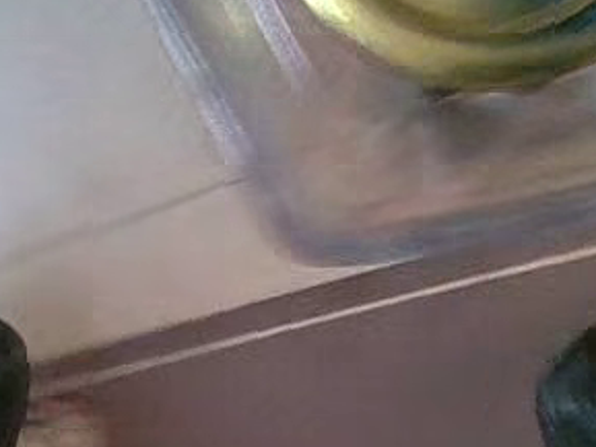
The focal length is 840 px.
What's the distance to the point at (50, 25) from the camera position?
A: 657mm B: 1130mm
A: 657mm
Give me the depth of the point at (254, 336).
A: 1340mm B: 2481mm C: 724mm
C: 724mm
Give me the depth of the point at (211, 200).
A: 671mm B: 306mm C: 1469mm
A: 671mm
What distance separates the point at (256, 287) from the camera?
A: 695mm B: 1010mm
A: 695mm
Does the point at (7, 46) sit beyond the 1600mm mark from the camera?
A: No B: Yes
A: No
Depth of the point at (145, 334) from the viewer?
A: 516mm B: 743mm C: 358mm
B: 743mm
